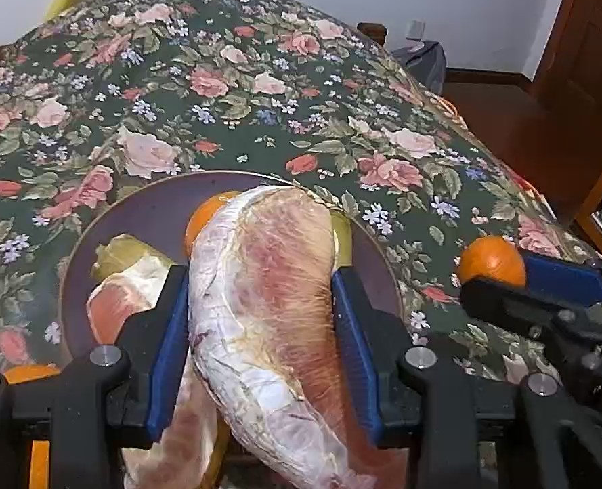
Point (397, 428) lies at roughly 7.1 centimetres from the camera.
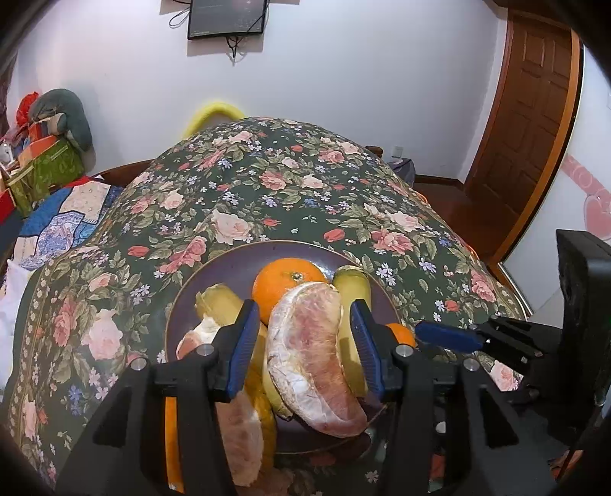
Point (274, 284) lies at roughly 16.9 centimetres from the camera.
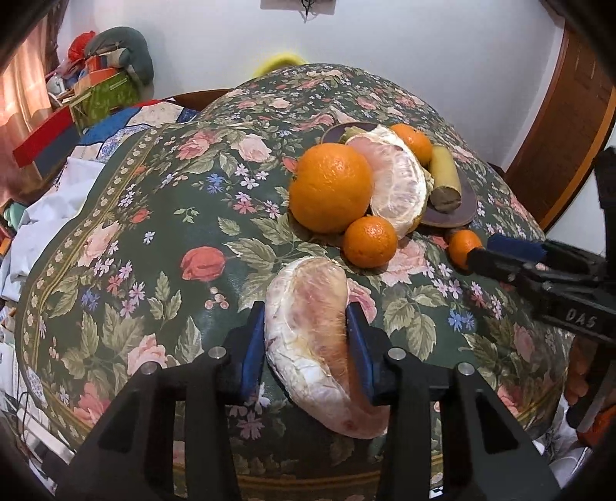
Point (313, 76) lies at roughly 49.1 centimetres from the camera.
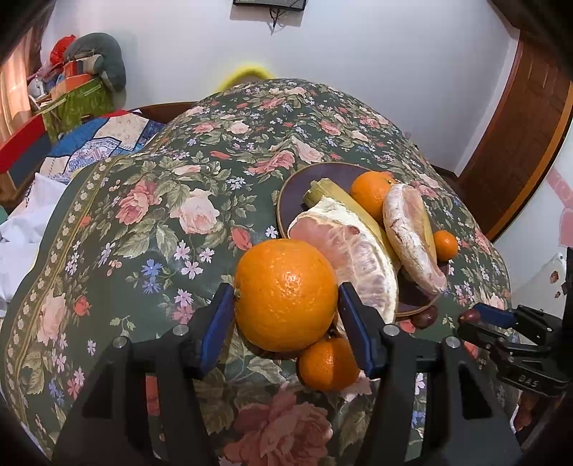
Point (310, 313) lies at roughly 10.1 centimetres from the camera.
